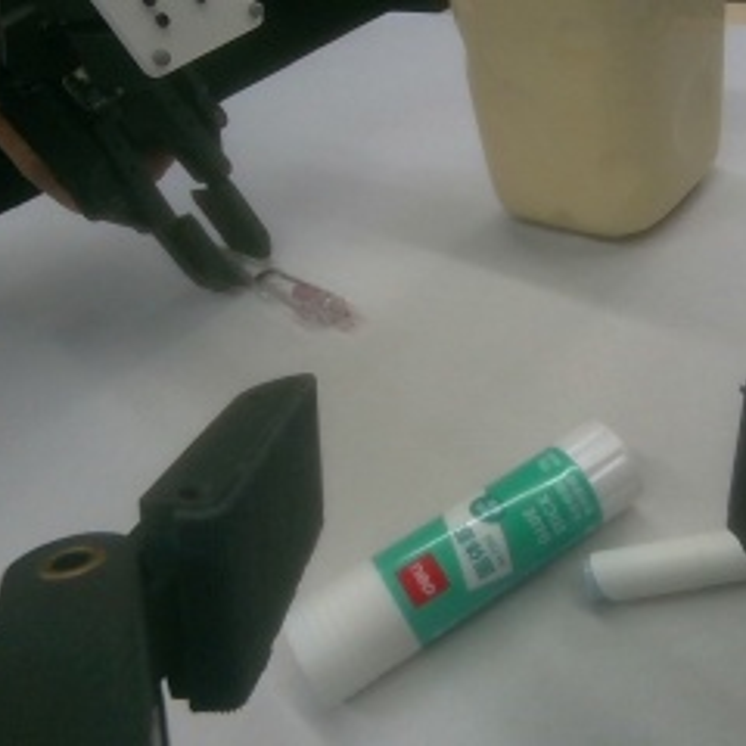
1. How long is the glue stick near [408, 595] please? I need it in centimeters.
9.5 cm
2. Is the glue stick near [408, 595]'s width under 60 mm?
yes
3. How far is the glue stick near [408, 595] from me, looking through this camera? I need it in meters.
0.160 m
